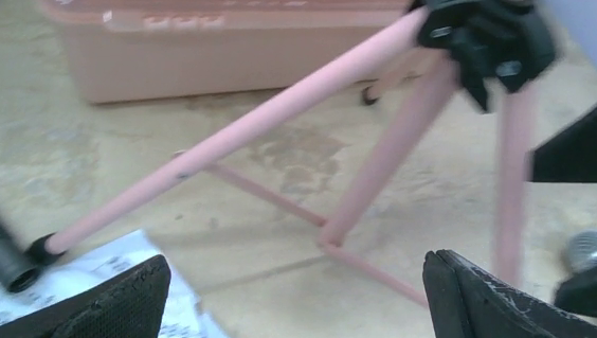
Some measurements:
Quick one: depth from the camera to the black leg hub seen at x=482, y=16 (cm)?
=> roughly 17.1 cm
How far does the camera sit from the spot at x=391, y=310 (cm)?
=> roughly 37.7 cm
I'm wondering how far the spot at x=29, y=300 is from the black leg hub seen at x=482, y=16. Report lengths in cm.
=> roughly 32.4 cm
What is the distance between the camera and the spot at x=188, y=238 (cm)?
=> roughly 37.0 cm
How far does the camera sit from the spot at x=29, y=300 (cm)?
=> roughly 31.3 cm
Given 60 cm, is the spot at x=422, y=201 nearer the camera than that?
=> yes
